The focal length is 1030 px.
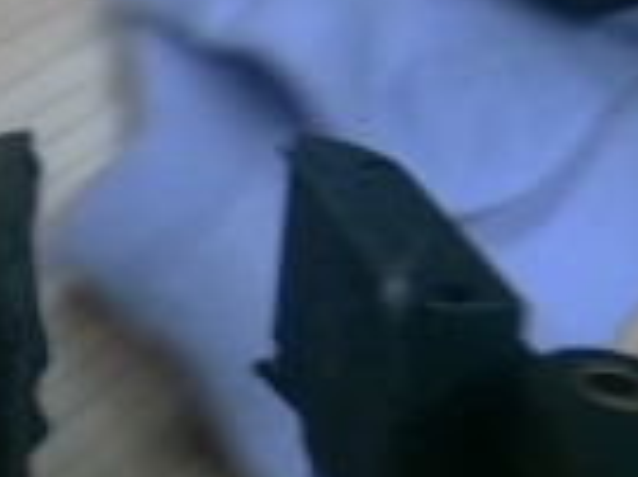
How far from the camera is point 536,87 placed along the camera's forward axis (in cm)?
16.8

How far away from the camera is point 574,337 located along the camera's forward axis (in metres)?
0.15

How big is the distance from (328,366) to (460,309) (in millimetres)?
17

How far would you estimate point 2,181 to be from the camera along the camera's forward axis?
92 millimetres

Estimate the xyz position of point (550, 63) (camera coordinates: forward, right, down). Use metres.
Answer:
(0.171, 0.034, -0.027)

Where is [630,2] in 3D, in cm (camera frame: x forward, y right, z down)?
(16.7, 4.5, -3.6)

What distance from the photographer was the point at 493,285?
3.24 inches

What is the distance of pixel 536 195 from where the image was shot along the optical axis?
0.16 metres

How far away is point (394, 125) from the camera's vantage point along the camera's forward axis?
15.7 cm

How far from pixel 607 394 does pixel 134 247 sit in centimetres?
8.0

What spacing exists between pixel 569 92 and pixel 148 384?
7.9cm

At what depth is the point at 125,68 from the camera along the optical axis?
0.16 metres

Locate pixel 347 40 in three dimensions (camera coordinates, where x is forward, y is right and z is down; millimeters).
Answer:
(162, 4, -31)

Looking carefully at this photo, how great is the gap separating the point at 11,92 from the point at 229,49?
35mm

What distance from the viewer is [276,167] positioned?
5.99 inches

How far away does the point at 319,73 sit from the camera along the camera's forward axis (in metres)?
0.15
